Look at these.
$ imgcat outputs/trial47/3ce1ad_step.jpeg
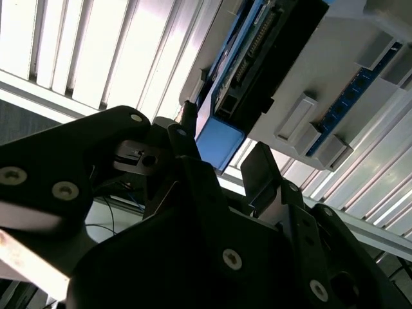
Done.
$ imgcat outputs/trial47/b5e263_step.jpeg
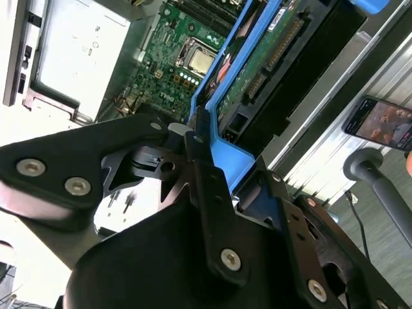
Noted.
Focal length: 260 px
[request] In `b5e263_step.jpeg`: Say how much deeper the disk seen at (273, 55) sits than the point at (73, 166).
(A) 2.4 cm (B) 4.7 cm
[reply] (B)
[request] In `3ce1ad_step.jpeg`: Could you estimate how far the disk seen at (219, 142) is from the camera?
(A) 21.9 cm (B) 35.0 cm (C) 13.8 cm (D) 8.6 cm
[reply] (C)
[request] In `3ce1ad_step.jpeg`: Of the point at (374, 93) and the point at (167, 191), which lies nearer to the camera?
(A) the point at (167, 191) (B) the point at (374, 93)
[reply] (A)
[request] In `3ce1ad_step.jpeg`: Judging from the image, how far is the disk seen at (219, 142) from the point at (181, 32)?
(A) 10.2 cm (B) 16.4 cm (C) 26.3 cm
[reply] (B)
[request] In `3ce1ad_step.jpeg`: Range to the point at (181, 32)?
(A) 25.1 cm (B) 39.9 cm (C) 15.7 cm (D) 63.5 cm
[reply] (A)
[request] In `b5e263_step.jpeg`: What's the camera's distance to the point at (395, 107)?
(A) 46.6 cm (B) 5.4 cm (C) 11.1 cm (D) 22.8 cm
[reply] (A)
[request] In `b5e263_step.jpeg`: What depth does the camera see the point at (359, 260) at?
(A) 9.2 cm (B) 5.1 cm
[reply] (A)
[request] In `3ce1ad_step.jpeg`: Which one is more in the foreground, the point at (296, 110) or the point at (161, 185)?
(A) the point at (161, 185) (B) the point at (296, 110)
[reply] (A)
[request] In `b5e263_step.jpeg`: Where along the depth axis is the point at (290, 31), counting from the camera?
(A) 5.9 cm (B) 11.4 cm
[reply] (B)
